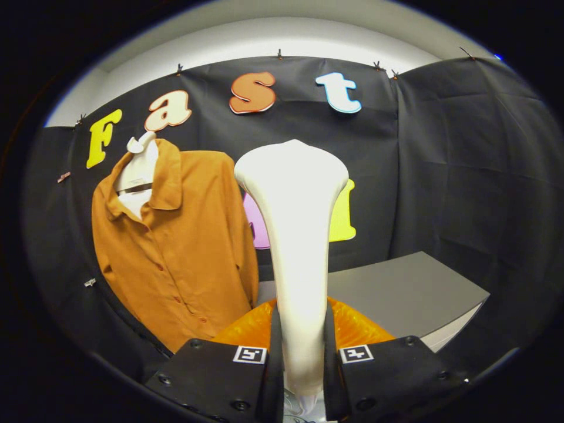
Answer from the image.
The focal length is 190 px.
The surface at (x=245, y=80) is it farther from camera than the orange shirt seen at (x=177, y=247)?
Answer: Yes.
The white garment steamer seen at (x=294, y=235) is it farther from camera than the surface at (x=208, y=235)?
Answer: No.
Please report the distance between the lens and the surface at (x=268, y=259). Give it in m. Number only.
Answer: 0.829
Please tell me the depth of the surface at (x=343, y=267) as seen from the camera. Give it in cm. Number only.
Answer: 88.1
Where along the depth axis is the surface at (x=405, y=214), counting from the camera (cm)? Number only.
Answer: 81.9
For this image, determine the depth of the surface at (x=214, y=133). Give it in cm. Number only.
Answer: 68.2
